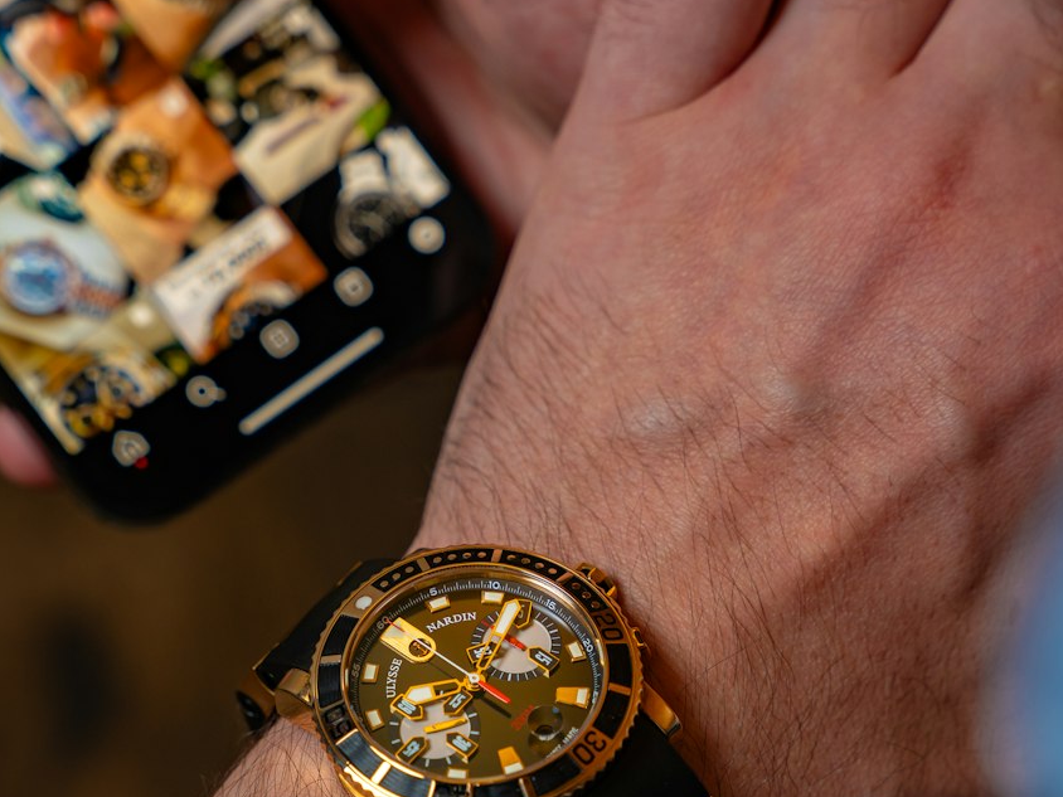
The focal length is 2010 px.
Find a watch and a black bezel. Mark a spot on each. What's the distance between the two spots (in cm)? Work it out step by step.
Watch: at (528, 757), depth: about 25.3 cm
Black bezel: at (488, 791), depth: about 24.7 cm
Difference across the image: about 0.6 cm
Depth difference = 25.3 - 24.7 = 0.6 cm
Distance = sqrt(difference across the image^2 + depth difference^2) = sqrt(0.6^2 + 0.6^2) = 0.8 cm
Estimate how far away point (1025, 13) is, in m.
0.289
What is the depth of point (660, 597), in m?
0.271
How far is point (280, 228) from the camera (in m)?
0.350
